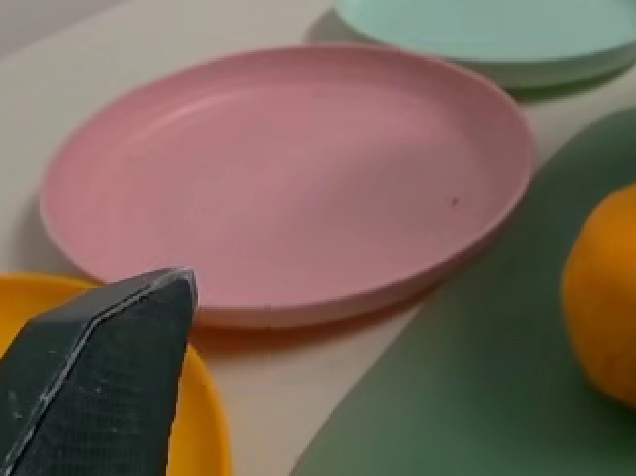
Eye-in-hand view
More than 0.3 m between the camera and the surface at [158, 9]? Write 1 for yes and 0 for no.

1

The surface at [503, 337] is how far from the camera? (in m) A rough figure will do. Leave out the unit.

0.25

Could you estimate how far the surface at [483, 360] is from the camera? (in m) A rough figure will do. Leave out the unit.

0.24

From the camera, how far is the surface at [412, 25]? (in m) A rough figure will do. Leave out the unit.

0.45

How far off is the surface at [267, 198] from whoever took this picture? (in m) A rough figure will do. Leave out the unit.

0.32

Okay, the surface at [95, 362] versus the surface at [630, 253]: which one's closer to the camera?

surface at [95, 362]

